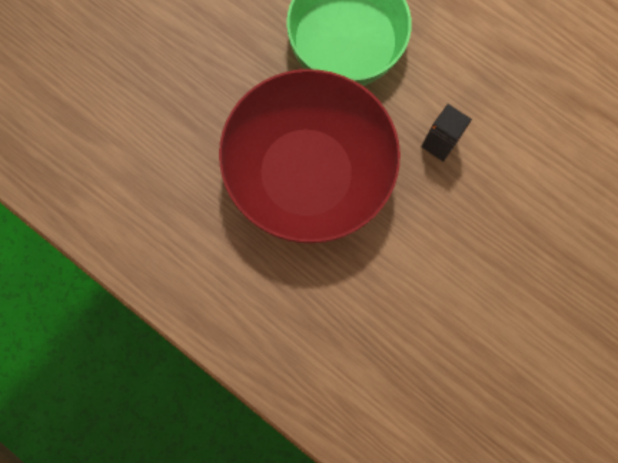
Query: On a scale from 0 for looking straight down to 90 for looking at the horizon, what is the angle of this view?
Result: Approx. 14 deg
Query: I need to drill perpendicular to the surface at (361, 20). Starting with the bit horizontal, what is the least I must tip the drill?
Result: Approx. 90 deg
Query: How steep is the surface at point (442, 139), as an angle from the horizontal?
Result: Approx. 89 deg
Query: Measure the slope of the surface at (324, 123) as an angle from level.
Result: Approx. 37 deg
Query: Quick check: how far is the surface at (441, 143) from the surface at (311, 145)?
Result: Approx. 0.100 meters
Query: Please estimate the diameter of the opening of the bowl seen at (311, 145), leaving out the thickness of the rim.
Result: Approx. 0.128 meters
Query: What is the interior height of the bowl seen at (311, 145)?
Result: Approx. 0.045 meters
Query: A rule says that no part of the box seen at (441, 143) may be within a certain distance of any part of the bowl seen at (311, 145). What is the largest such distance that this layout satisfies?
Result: Approx. 0.026 meters
